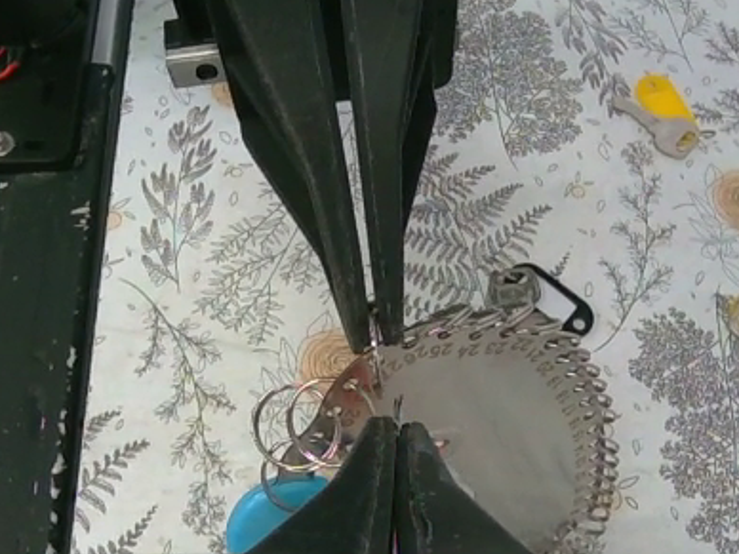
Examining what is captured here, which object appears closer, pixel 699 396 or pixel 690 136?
pixel 699 396

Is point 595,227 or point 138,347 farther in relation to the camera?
point 595,227

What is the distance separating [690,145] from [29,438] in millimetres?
364

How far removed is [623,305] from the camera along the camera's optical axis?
36.2 centimetres

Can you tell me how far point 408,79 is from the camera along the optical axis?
157 mm

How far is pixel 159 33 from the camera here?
0.44 metres

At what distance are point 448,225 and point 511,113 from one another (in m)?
0.08

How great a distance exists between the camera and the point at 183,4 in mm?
196

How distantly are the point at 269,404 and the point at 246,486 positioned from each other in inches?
1.49

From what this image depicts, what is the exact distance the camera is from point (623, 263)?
1.225 feet

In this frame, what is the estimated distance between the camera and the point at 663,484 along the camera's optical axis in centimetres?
31.9

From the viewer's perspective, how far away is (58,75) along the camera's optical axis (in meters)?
0.41

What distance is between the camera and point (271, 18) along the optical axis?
15.0 centimetres

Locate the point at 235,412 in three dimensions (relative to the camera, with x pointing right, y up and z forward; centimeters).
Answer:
(-5.9, -6.0, 33.0)

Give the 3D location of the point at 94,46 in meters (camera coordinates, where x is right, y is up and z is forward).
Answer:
(-0.151, 0.126, 0.429)

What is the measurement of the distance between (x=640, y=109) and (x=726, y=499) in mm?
220
